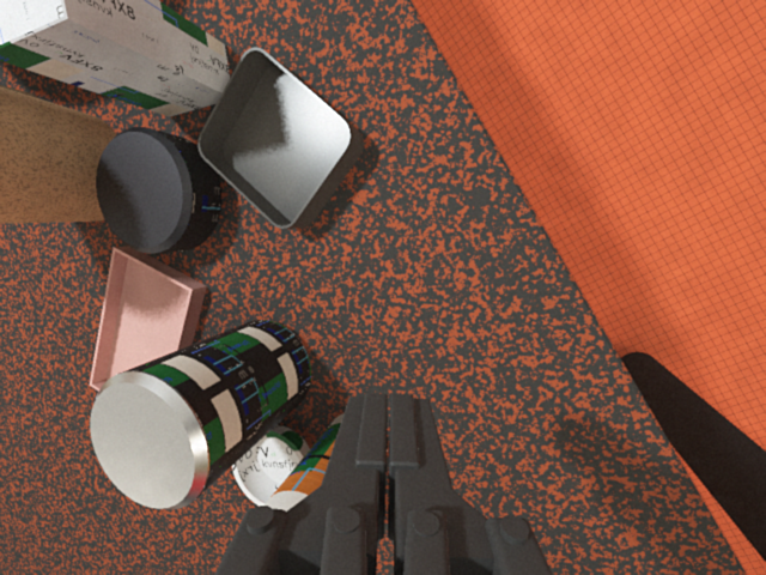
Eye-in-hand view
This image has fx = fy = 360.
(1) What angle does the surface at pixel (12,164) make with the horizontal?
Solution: 88°.
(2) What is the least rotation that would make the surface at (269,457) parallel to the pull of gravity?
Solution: 90°.
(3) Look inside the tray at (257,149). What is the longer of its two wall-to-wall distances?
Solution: 8.6cm.
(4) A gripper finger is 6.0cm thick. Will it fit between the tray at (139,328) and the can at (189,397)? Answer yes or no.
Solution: No.
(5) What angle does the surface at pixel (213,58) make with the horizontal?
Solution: 90°.
